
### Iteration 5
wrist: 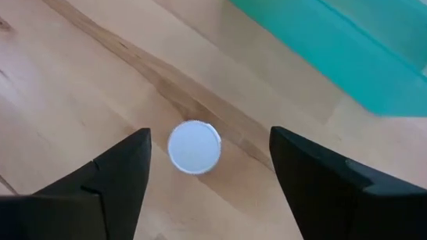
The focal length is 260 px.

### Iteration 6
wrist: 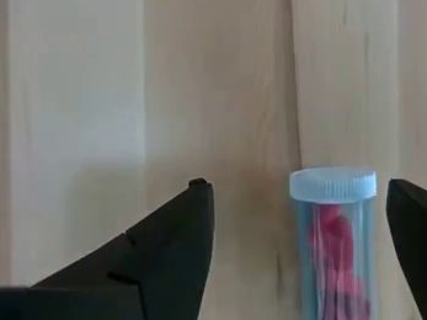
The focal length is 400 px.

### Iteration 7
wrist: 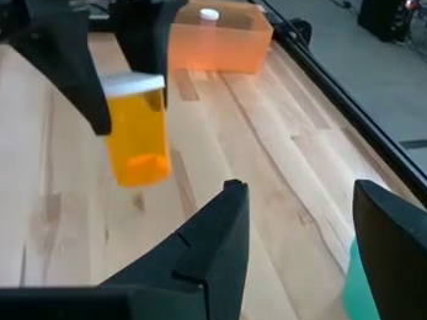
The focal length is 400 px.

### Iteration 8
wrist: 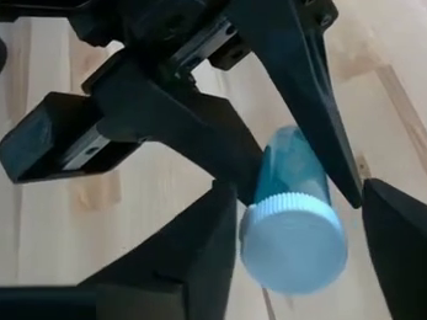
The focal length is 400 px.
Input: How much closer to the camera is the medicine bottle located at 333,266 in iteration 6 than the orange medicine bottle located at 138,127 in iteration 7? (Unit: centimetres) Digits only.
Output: 13.5
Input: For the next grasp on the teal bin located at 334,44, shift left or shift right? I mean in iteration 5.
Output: right
